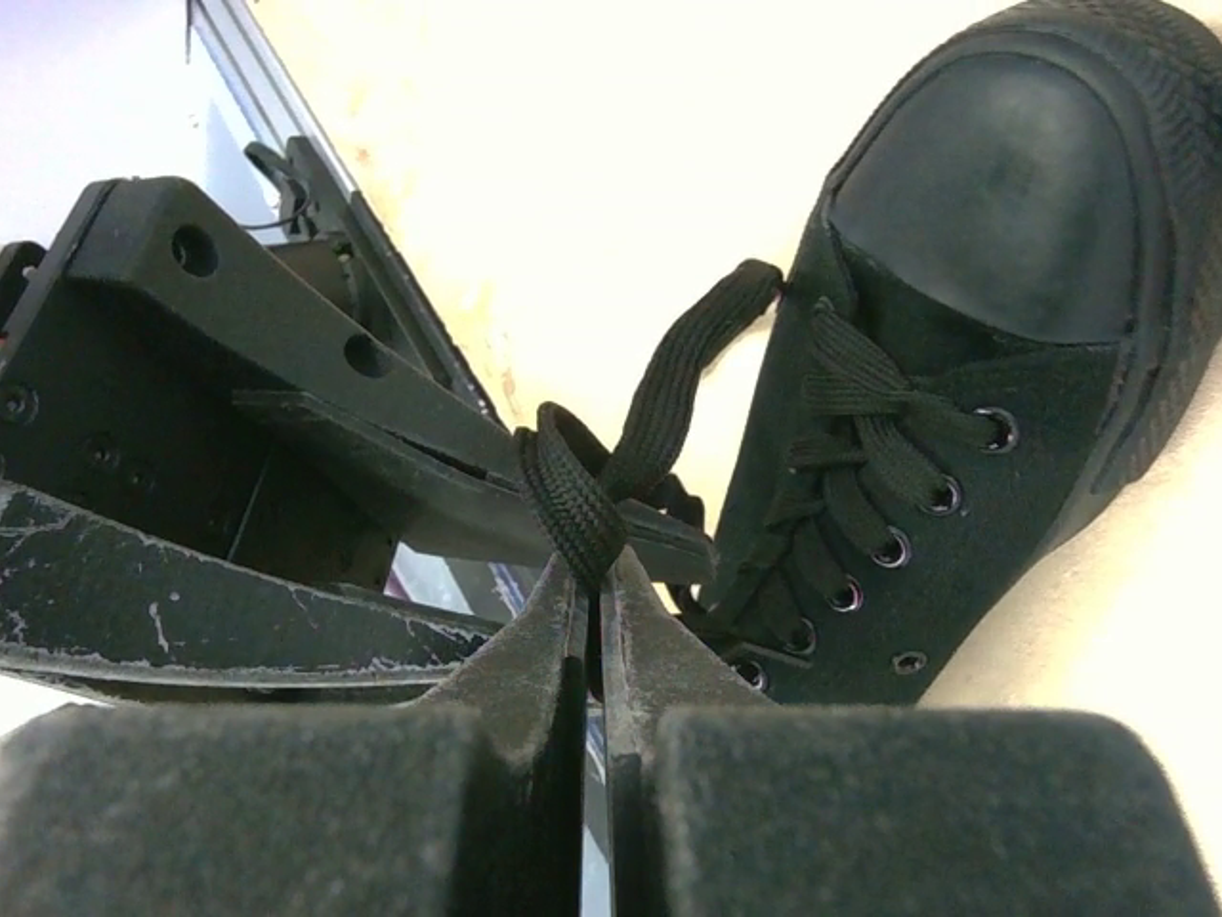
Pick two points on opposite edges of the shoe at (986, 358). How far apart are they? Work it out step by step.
True size: about 8.4 cm
Opposite edges: (790, 273), (1168, 438)
Size in the image = sqrt((1168 - 790)^2 + (438 - 273)^2) = 412 px
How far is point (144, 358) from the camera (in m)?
0.13
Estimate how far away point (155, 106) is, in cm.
61.8
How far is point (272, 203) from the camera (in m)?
0.53
